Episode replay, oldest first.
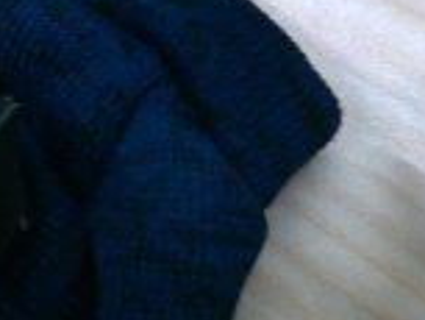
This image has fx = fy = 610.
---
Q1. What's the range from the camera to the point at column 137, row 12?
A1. It's roughly 91 millimeters from the lens.

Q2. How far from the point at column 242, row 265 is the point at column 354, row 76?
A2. Roughly 54 millimeters.

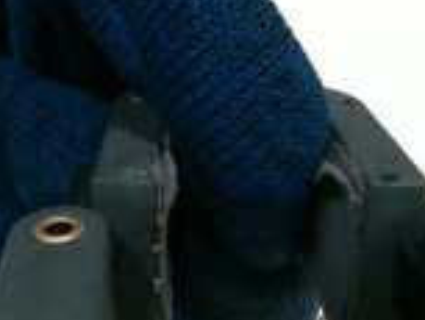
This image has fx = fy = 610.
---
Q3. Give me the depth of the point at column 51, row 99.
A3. Depth: 121 millimeters.

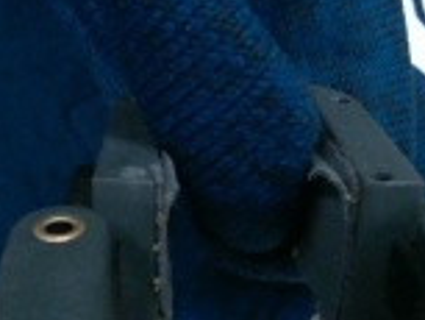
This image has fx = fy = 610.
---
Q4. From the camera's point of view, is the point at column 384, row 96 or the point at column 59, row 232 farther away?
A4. The point at column 384, row 96 is the farther one.

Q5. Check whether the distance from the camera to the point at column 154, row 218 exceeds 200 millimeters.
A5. no

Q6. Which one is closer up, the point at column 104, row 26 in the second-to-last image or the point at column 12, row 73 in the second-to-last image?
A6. The point at column 104, row 26 in the second-to-last image is closest.

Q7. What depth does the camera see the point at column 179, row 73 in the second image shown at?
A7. It's roughly 84 millimeters from the lens.

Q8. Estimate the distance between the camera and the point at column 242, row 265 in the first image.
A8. The depth is 88 millimeters.

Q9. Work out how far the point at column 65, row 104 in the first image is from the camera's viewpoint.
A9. 88 millimeters, roughly.

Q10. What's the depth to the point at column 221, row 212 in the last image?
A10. Close to 93 millimeters.

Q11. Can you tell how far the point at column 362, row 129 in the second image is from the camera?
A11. Close to 89 millimeters.

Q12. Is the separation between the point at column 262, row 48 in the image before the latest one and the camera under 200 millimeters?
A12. yes

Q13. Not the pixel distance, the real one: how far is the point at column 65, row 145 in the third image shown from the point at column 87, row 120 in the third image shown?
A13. About 9 millimeters, straight-line.

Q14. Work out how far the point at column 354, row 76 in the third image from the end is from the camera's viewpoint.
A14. Maybe 124 millimeters.

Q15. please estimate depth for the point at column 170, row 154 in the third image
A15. 89 millimeters or so.

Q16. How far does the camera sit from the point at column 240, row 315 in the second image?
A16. It's roughly 103 millimeters from the lens.

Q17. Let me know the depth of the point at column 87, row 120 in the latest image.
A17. It's about 165 millimeters away.

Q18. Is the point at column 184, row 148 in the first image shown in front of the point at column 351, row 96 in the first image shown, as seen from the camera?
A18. yes

